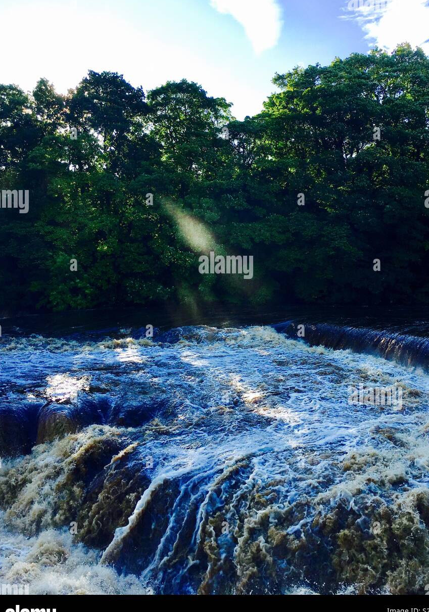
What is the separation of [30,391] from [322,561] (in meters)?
8.02

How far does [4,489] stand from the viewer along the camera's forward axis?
8.41m

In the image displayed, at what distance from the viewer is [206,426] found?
29.8 ft

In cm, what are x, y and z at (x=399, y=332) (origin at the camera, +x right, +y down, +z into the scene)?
(586, 83, 1447)

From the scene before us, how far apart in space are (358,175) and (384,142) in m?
2.14

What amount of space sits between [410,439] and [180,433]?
409 centimetres

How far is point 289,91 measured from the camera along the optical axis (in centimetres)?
2541

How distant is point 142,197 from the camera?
2550cm

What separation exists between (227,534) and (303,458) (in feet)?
6.12

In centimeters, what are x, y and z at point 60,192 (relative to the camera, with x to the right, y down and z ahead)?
(-862, -636, 2592)

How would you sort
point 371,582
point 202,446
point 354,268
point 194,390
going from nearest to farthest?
point 371,582 → point 202,446 → point 194,390 → point 354,268

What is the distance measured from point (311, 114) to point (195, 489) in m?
23.0

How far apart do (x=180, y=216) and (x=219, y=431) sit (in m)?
17.6

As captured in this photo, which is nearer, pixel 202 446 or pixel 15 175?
pixel 202 446

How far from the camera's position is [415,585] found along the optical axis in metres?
5.21

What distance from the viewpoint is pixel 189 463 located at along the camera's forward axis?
7497 mm

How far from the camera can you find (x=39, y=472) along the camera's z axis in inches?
334

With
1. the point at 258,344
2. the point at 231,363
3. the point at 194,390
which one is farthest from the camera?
the point at 258,344

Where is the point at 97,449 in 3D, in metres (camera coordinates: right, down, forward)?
(-2.08, 2.54, 8.36)

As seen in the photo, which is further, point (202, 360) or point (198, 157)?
point (198, 157)

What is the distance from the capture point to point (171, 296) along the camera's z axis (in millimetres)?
26193

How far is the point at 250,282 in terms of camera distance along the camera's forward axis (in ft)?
84.4

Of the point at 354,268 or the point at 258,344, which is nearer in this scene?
the point at 258,344
